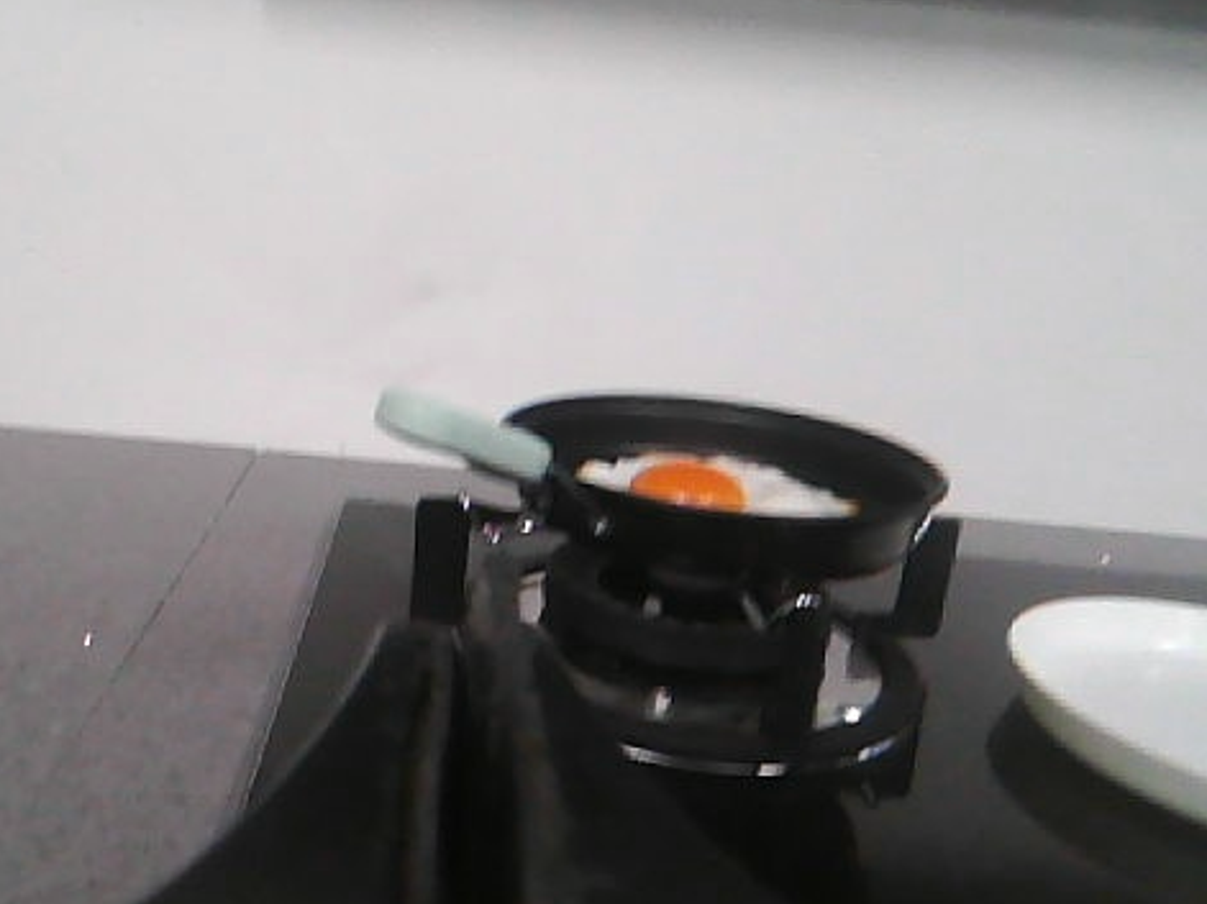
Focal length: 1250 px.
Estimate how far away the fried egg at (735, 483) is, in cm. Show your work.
True size ≈ 9.7 cm
Edges: (577, 469), (833, 493)
Apparent size = √((833 − 577)² + (493 − 469)²) = 257 px
Depth = focal length × true size ÷ apparent size = 1250 × 9.7 ÷ 257 = 47.2 cm
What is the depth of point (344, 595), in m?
0.534
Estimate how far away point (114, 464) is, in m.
0.699
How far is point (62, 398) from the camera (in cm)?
74.3
